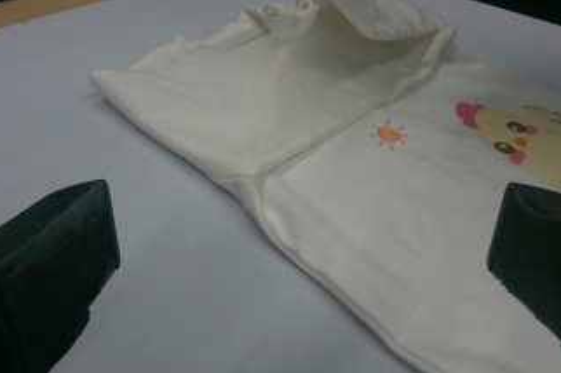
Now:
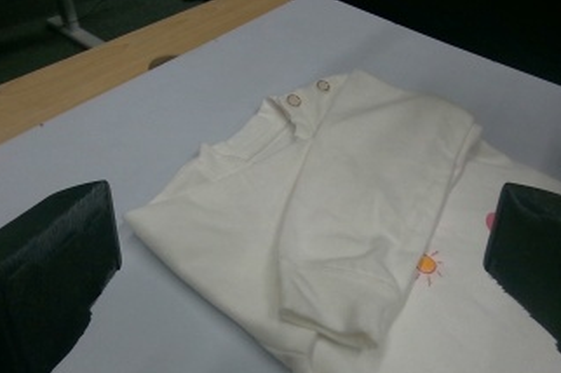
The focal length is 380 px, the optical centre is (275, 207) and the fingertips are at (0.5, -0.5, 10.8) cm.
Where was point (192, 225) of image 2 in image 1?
[156, 88]
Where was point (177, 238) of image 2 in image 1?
[139, 94]
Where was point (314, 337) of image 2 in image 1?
[262, 169]
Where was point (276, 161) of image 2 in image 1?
[247, 51]
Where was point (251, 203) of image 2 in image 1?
[219, 79]
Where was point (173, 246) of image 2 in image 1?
[134, 100]
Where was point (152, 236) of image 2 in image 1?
[113, 91]
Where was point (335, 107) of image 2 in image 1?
[310, 21]
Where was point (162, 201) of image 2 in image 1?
[131, 70]
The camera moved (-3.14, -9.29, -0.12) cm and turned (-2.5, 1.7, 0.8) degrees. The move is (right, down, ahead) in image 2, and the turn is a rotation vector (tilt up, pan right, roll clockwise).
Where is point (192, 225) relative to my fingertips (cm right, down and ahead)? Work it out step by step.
In image 1: (156, 88)
Lens distortion: small
With the camera's turn undone = (156, 88) rotated by (2.5, -1.7, -0.8) degrees = (140, 70)
Disparity in y = 70 - 225 = -155 px
Pixels from centre = 70 - 207 = -137 px
Depth = (focal length × move down - pixels from centre × move ahead) / disparity = (380 × (-9.29) - (-137) × (-0.12)) / (-155) = (-3530.2 - 16.44) / (-155) = -3546.64 / (-155) = 22.9 cm
Right of the camera = (x - centre x) × depth / focal length = (192 - 275) × 22.9 / 380 = -5.0 cm
Down from the camera = (y - centre y) × depth / focal length = (225 - 207) × 22.9 / 380 = 1.1 cm
From the fingertips = (right, down, depth) - fingertips = (-5.0, 1.1, 22.9) - (0.5, -0.5, 10.8) = (-5.5, 1.6, 12.1) cm
Is that point where the fingertips would close? no
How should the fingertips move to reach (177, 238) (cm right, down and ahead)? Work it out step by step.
In image 1: (139, 94)
Lens distortion: small
With the camera's turn undone = (139, 94) rotated by (2.5, -1.7, -0.8) degrees = (122, 76)
Disparity in y = 76 - 238 = -162 px
Pixels from centre = 76 - 207 = -131 px
Depth = (focal length × move down - pixels from centre × move ahead) / disparity = (380 × (-9.29) - (-131) × (-0.12)) / (-162) = (-3530.2 - 15.72) / (-162) = -3545.92 / (-162) = 21.9 cm
Right of the camera = (x - centre x) × depth / focal length = (177 - 275) × 21.9 / 380 = -5.6 cm
Down from the camera = (y - centre y) × depth / focal length = (238 - 207) × 21.9 / 380 = 1.8 cm
From the fingertips = (right, down, depth) - fingertips = (-5.6, 1.8, 21.9) - (0.5, -0.5, 10.8) = (-6.1, 2.3, 11.1) cm
Is that point where the fingertips would close? no
